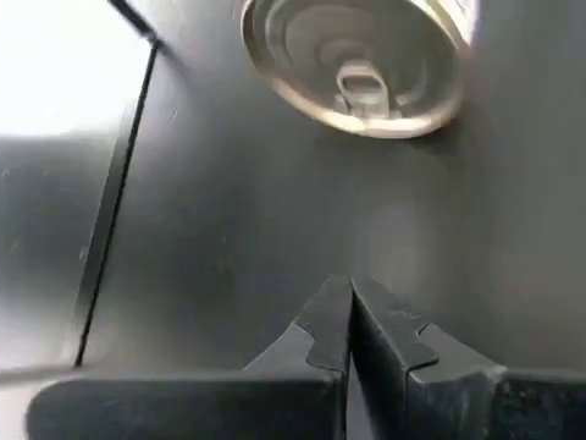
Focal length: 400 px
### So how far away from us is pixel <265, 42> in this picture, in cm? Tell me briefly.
Looking through the camera, pixel <265, 42> is about 15.2 centimetres away.

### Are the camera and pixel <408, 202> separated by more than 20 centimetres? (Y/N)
N

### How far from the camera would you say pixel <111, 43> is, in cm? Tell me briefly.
From where the picture was taken, pixel <111, 43> is about 26.0 centimetres away.

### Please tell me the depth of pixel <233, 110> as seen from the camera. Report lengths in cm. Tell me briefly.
Pixel <233, 110> appears at a camera distance of 21.3 centimetres.

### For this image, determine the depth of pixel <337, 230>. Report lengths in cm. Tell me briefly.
The depth of pixel <337, 230> is 17.7 centimetres.

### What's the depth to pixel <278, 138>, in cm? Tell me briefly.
From the lens, pixel <278, 138> is about 19.9 centimetres away.

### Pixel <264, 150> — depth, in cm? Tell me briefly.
From the viewpoint of this photo, pixel <264, 150> is 20.0 centimetres away.

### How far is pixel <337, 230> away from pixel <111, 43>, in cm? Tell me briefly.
Straight-line distance, pixel <337, 230> to pixel <111, 43>: 19.8 centimetres.

